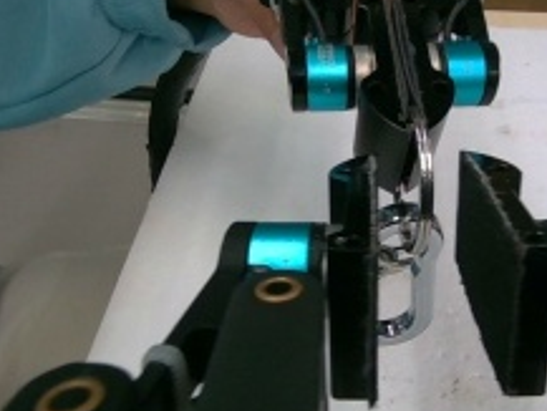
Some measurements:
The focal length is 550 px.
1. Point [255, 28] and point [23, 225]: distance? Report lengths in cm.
121.6
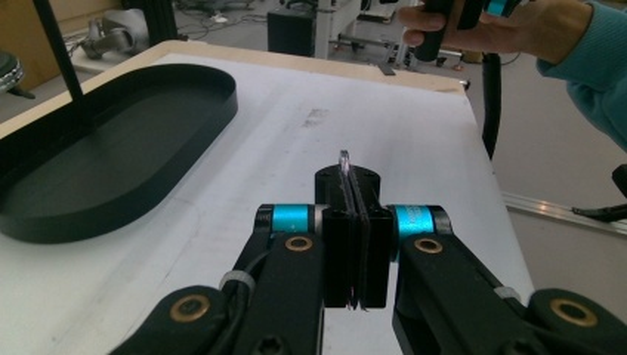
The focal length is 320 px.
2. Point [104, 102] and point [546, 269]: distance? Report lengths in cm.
127.0
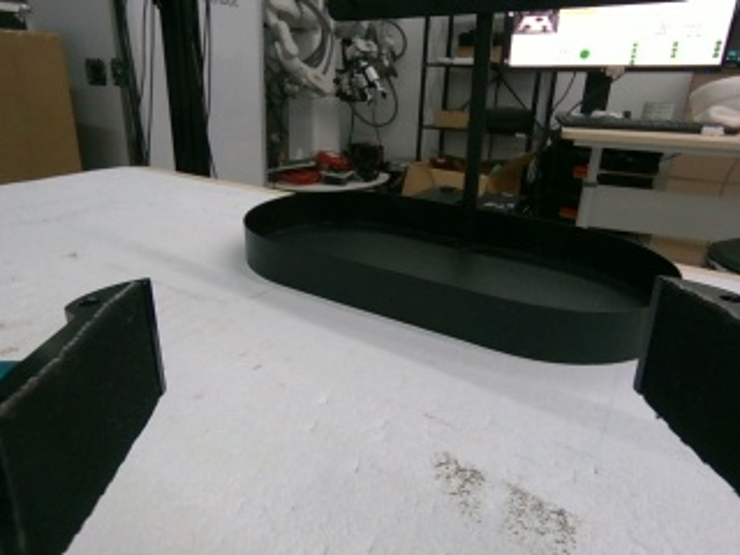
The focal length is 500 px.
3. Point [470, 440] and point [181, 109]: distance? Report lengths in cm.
145.0
